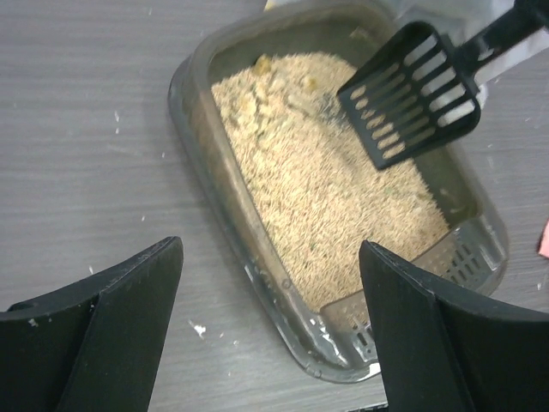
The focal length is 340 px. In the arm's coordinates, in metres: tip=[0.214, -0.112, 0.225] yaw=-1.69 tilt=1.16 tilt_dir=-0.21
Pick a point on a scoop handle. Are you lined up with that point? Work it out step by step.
Scoop handle: pixel (527, 17)
Where the gripper would land if it went straight down: (229, 276)
Error right in the picture ≈ 0.154 m
Error up in the picture ≈ 0.142 m
Picture right, in the arm's axes = (cos(yaw), sin(yaw)) = (cos(-1.69), sin(-1.69)) = (-0.119, -0.993)
Picture up, in the arm's axes = (-sin(yaw), cos(yaw)) = (0.993, -0.119)
Move = error right × picture right + error up × picture up = 0.154 × (-0.119, -0.993) + 0.142 × (0.993, -0.119) = (0.123, -0.170) m
New position = tip + move = (0.214, -0.112) + (0.123, -0.170) = (0.337, -0.282) m
Distance to move = √(0.123² + (-0.170)²) = 0.210 m
Lined up (within 0.02 m)? 0.210 ≥ 0.02, so no
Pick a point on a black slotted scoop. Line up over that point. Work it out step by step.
Black slotted scoop: pixel (408, 102)
Where the gripper would land if it went straight down: (229, 276)
Error right in the picture ≈ 0.141 m
Error up in the picture ≈ 0.146 m
Picture right, in the arm's axes = (cos(yaw), sin(yaw)) = (cos(-1.69), sin(-1.69)) = (-0.119, -0.993)
Picture up, in the arm's axes = (-sin(yaw), cos(yaw)) = (0.993, -0.119)
Move = error right × picture right + error up × picture up = 0.141 × (-0.119, -0.993) + 0.146 × (0.993, -0.119) = (0.128, -0.157) m
New position = tip + move = (0.214, -0.112) + (0.128, -0.157) = (0.342, -0.269) m
Distance to move = √(0.128² + (-0.157)²) = 0.203 m
Lined up before the move (within 0.02 m)? 0.203 ≥ 0.02, so no
